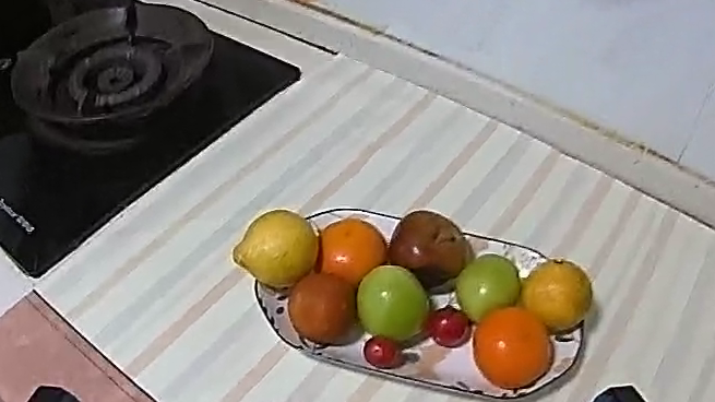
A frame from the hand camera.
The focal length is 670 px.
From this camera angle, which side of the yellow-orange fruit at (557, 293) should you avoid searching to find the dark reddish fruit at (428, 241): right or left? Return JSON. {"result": "right"}
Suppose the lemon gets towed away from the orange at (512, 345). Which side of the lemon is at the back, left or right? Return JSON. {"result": "right"}
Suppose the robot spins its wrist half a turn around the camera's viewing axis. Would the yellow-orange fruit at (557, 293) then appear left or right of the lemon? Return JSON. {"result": "left"}
